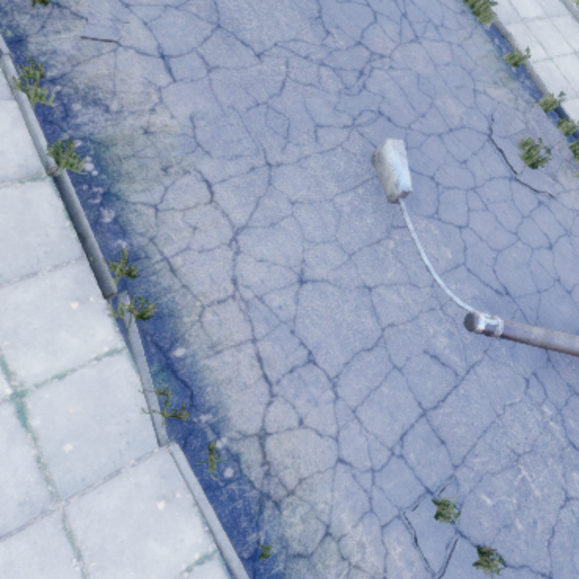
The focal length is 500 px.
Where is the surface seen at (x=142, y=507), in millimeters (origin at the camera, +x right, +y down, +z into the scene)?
(-1280, 1872, 4612)

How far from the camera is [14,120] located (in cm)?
522

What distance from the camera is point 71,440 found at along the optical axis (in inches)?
180

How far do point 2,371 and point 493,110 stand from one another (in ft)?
27.3

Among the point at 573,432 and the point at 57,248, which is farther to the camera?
the point at 573,432

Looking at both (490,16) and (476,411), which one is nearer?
(476,411)

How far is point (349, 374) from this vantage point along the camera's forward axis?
580cm

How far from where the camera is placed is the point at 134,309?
490cm

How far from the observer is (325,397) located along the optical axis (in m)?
5.60

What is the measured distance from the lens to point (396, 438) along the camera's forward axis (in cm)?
576

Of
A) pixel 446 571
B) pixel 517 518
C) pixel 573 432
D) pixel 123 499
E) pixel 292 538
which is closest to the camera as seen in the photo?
pixel 123 499

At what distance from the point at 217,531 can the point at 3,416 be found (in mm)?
2082

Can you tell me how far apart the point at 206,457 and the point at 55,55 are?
4.82 m

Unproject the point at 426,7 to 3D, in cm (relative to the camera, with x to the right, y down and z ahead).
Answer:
(258, -534, 895)

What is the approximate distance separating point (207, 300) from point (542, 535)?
469cm

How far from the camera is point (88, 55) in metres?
5.88

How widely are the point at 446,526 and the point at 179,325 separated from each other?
11.6ft

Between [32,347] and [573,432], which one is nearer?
[32,347]

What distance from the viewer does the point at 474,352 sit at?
6595mm

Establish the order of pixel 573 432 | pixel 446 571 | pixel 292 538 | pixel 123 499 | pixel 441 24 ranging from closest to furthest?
pixel 123 499, pixel 292 538, pixel 446 571, pixel 573 432, pixel 441 24

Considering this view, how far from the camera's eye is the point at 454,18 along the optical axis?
917cm

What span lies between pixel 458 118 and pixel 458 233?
2280 millimetres

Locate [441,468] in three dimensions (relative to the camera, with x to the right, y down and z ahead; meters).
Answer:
(1.71, 1.98, 5.86)
